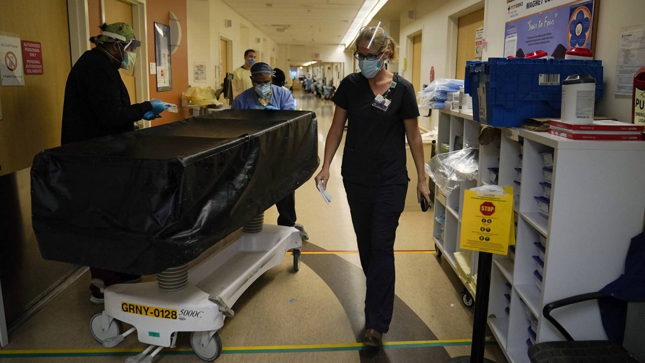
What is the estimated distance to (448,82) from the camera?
3.67 metres

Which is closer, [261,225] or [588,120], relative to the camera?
[588,120]

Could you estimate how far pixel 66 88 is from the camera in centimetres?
284

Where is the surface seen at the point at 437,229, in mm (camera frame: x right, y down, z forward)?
(876, 362, 3822)

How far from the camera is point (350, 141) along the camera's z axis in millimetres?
2572

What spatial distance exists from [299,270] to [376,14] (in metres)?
8.46

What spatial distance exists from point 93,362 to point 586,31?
290 cm

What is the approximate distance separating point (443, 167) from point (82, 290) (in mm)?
2406

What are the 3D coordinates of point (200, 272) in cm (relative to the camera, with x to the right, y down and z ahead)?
(-66, 50, 275)

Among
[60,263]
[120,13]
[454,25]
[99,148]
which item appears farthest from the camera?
[454,25]

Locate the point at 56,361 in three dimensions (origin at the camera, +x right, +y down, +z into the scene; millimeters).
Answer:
(-1257, 852, 2377)

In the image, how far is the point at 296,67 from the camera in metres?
55.2

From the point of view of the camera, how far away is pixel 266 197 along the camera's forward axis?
2568mm

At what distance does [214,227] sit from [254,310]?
1.08 m

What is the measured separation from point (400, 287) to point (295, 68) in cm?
5363

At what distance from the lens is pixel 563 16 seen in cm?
276

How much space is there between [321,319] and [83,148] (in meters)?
1.54

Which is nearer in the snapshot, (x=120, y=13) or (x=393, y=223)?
(x=393, y=223)

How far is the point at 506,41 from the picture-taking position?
3693 millimetres

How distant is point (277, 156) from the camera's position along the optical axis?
279 cm

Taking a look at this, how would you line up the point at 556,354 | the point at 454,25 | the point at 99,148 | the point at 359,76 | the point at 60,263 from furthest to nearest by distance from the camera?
1. the point at 454,25
2. the point at 60,263
3. the point at 359,76
4. the point at 99,148
5. the point at 556,354

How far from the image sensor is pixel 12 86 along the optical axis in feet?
9.05
